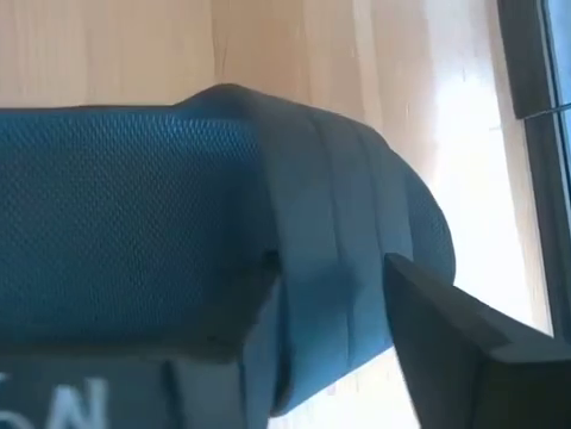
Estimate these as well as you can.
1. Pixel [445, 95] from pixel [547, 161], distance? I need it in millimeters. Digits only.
105
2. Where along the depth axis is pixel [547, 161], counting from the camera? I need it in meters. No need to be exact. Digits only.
0.28
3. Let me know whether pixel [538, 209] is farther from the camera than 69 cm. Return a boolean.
false
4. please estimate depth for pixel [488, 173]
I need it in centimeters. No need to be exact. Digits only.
26
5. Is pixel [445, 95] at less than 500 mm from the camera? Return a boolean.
true
